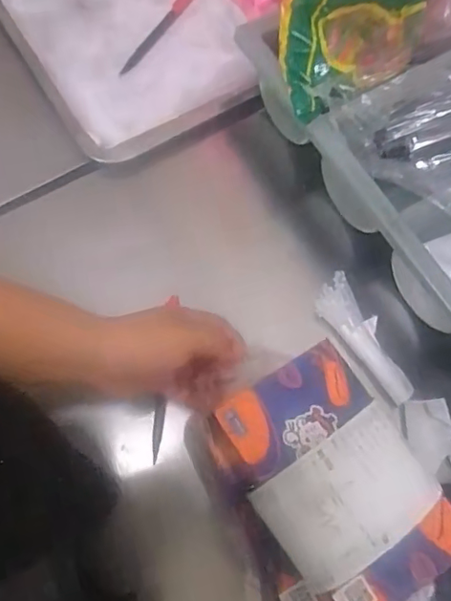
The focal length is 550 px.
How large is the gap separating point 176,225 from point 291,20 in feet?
0.78

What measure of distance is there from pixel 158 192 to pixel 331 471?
36.2 cm

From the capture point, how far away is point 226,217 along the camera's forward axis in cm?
62.2

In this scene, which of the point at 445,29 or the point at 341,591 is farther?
the point at 445,29

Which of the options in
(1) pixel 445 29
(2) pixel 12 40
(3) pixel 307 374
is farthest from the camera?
(2) pixel 12 40

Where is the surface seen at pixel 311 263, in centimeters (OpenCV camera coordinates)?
(9.4, -4.0, 61.2)

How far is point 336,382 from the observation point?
42.0 centimetres

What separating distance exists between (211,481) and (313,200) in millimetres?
313

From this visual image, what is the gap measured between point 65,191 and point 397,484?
412 mm

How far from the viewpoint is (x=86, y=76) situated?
0.62 m

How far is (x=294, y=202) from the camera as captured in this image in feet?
1.98

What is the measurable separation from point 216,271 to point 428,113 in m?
0.27

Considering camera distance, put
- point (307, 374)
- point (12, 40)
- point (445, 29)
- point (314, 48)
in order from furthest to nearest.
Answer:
1. point (12, 40)
2. point (445, 29)
3. point (314, 48)
4. point (307, 374)

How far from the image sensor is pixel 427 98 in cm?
52.9

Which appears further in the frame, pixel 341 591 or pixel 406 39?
pixel 406 39

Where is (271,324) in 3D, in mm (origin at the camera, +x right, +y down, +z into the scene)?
(51, 28, 625)

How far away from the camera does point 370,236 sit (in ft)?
1.93

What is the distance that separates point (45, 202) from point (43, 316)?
0.782ft

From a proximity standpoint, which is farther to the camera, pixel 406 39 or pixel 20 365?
pixel 406 39

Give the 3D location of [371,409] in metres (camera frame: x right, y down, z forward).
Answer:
(0.104, 0.079, 0.403)

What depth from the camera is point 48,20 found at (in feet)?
2.08

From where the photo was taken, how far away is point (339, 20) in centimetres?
49.1

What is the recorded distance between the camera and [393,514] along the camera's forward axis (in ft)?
1.21
